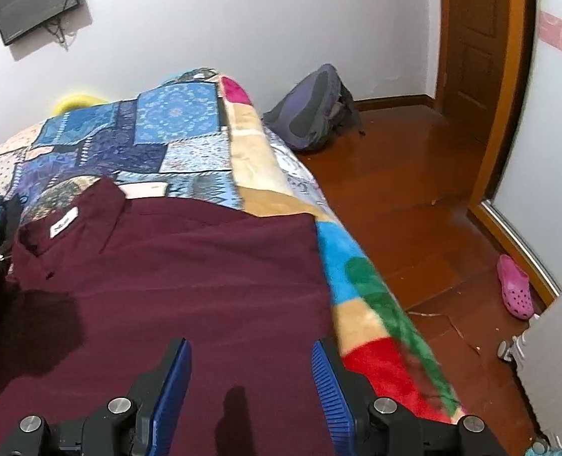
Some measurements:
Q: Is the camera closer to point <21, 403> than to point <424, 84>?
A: yes
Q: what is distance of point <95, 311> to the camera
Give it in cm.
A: 21.3
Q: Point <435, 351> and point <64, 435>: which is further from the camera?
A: point <435, 351>
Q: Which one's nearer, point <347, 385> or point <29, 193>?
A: point <347, 385>
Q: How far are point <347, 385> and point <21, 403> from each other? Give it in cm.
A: 23.3
